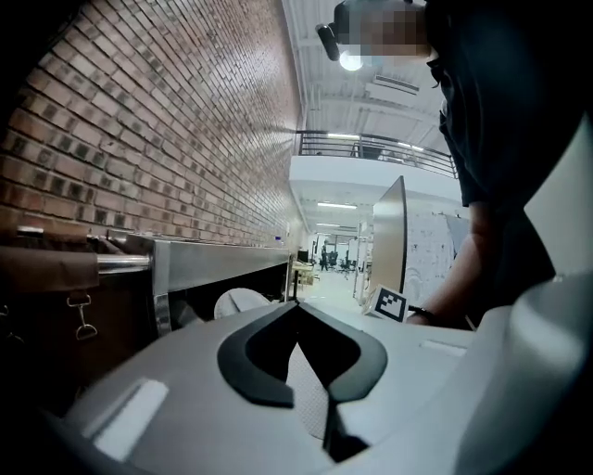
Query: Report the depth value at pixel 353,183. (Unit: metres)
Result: 2.618 m
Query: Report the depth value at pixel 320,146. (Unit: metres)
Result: 3.052 m
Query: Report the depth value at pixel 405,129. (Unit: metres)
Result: 3.371 m
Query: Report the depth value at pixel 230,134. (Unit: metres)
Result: 0.850 m
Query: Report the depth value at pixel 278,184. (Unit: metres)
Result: 2.163 m
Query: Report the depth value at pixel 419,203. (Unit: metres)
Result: 2.792 m
